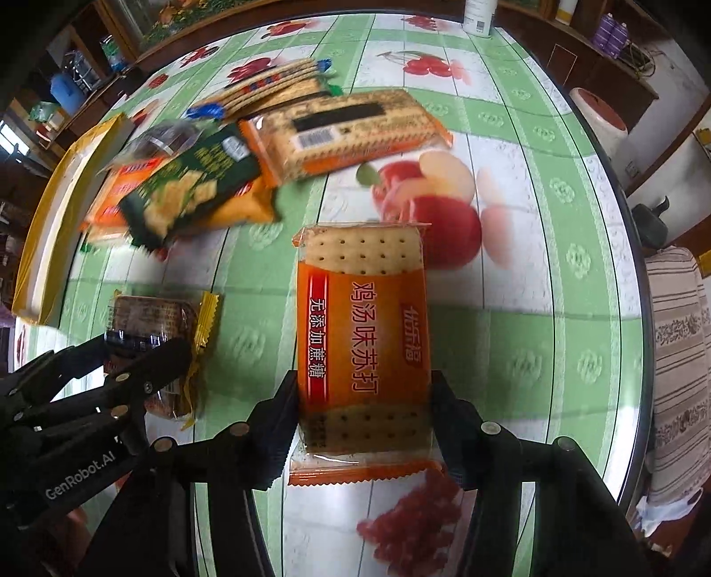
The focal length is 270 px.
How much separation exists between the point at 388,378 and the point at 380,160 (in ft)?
0.442

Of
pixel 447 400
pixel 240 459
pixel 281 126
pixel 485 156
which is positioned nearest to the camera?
pixel 240 459

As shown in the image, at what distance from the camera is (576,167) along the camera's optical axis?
0.494ft

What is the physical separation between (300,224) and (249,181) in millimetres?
42

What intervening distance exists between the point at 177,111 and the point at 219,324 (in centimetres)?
29.2

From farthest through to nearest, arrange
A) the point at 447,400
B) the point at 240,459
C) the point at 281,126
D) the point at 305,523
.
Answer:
the point at 281,126, the point at 305,523, the point at 447,400, the point at 240,459

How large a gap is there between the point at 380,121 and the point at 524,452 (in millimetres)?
181

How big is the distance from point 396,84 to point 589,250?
0.683 ft

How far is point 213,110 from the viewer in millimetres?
137

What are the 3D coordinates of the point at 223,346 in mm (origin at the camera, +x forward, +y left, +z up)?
(138, 78, -23)

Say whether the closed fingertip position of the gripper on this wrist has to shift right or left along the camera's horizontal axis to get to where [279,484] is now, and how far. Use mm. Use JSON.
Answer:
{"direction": "left", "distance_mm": 45}

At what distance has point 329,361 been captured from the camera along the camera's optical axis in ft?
0.339

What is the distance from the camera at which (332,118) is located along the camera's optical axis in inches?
5.46

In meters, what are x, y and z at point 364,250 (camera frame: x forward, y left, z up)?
(0.117, -0.001, 0.024)

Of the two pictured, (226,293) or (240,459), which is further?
(226,293)

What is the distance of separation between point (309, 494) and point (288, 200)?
17.0cm

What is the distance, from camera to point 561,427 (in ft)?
0.375

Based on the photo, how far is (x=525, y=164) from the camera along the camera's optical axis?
15.6 cm

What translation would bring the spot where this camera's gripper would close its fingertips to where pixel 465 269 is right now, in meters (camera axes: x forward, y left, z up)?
(0.011, -0.054, 0.056)

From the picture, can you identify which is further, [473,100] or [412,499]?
[473,100]

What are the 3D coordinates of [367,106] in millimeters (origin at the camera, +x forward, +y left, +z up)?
(143, -3, 129)

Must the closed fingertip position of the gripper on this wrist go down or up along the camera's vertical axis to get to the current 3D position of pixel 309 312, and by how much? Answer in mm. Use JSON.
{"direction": "up", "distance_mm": 34}

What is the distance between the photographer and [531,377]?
124 millimetres

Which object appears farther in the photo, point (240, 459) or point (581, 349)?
point (581, 349)

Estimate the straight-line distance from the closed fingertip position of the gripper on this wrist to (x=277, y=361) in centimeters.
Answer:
4.6

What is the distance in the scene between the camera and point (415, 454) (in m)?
0.096

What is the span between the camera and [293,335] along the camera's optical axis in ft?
0.450
